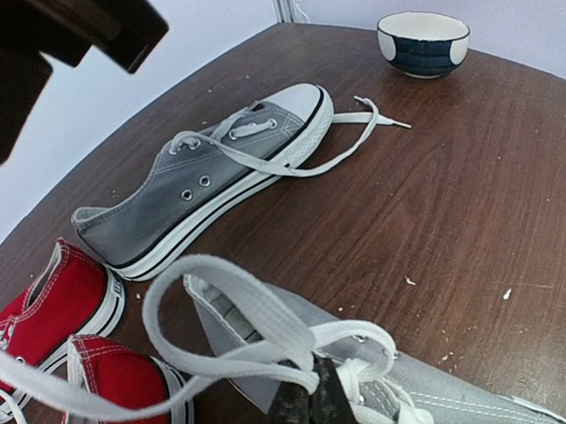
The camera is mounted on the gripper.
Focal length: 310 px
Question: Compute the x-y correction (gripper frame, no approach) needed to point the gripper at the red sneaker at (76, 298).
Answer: 166 millimetres left, then 43 millimetres down

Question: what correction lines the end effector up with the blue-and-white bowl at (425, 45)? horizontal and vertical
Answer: 121 millimetres right, then 127 millimetres up

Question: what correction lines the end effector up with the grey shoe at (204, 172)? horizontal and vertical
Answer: 80 millimetres left, then 19 millimetres up

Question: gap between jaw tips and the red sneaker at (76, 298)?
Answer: 185 millimetres

